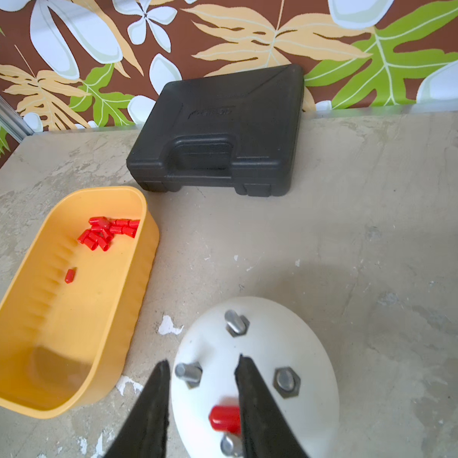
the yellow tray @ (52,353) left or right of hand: left
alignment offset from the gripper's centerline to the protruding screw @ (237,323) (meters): 0.02 to the right, then 0.04 down
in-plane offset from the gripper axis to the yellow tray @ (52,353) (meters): 0.19 to the left, then 0.19 down
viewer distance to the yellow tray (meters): 0.33
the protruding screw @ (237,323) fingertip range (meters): 0.07
